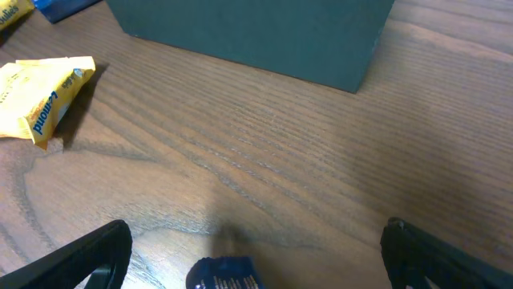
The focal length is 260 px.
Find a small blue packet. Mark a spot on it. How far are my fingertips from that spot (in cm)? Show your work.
Where the fingertips would meet: pixel (253, 239), depth ≈ 9.5 cm
Small blue packet: pixel (225, 272), depth ≈ 11.9 cm
Ahead = object depth − fingertip depth = 11.9 − 9.5 = 2.4 cm
Right of the fingertips ≈ -1.3 cm
Down from the fingertips ≈ 2.5 cm
Straight-line distance = √(ahead² + right² + down²) = √(2.4² + (-1.3)² + 2.5²) = 3.7 cm
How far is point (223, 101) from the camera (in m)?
0.189
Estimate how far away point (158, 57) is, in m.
0.214
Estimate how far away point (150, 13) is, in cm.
19.4
